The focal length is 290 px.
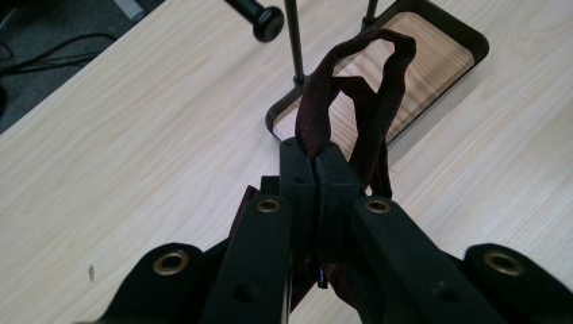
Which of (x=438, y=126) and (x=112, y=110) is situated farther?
(x=112, y=110)

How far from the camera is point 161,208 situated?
29.0cm

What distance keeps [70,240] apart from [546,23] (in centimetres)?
52.7

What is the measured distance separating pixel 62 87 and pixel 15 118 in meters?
1.080

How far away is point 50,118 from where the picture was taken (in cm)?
34.4

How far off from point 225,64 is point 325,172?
27.8 centimetres

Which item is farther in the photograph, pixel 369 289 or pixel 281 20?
pixel 281 20

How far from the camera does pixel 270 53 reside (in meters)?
0.327

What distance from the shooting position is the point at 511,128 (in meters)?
0.265

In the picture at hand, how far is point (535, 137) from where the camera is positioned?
0.260 metres

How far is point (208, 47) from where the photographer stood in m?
0.342

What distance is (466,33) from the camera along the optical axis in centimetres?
27.5

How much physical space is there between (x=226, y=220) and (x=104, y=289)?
132mm

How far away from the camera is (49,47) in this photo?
1201 millimetres

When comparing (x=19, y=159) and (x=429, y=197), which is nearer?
(x=429, y=197)

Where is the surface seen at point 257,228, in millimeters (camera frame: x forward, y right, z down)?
(68, -6, 16)

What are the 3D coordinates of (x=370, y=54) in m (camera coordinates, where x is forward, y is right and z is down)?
(0.293, 0.086, -0.107)
